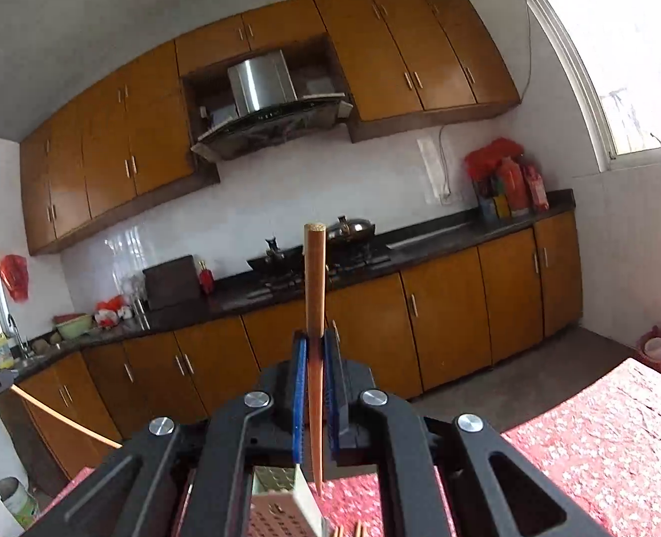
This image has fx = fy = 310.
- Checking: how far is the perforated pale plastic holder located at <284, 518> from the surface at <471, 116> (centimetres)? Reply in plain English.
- Approximately 216 cm.
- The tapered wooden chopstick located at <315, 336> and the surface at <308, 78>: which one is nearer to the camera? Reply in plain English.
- The tapered wooden chopstick located at <315, 336>, by the look of it.
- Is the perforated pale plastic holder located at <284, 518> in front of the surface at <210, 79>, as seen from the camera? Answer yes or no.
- Yes.
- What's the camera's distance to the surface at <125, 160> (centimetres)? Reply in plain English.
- It's about 145 cm away.
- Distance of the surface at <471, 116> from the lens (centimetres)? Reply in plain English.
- The camera is 170 cm from the surface at <471, 116>.
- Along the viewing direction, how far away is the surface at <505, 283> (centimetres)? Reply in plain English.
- Roughly 140 cm.
